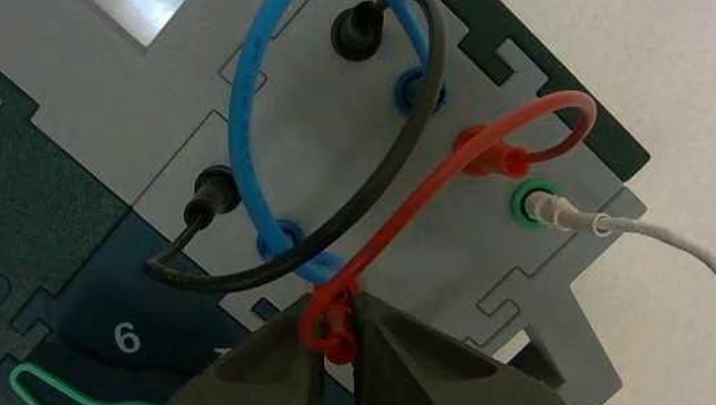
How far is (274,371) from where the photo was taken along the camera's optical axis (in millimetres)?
91

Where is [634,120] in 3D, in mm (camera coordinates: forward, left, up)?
(256, -117, 35)

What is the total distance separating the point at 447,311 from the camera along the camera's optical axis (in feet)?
0.571

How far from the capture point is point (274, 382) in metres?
0.087

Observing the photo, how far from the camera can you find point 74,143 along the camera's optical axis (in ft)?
0.513

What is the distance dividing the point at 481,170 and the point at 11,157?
133 millimetres

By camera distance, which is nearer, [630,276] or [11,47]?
[11,47]

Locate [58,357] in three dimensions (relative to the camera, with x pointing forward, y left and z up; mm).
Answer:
(157, 86, -45)

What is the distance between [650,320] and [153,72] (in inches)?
9.63

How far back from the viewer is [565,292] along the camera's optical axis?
17.6cm

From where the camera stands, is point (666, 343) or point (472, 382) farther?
point (666, 343)

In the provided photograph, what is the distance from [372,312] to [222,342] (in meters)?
0.069

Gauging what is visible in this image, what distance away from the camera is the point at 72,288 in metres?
0.164

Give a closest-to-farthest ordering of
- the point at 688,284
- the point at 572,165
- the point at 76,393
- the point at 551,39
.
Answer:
the point at 76,393 < the point at 572,165 < the point at 551,39 < the point at 688,284

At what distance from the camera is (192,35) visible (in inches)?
6.04

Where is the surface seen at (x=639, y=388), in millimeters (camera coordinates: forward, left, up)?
(285, -133, -89)

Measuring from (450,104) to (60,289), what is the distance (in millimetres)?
126

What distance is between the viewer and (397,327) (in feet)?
0.373

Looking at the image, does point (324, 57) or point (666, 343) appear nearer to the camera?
point (324, 57)

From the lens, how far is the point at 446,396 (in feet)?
0.275

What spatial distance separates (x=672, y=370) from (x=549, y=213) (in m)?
0.181

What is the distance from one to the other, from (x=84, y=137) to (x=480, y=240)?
11.7 cm

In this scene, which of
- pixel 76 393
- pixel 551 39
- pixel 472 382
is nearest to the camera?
pixel 472 382
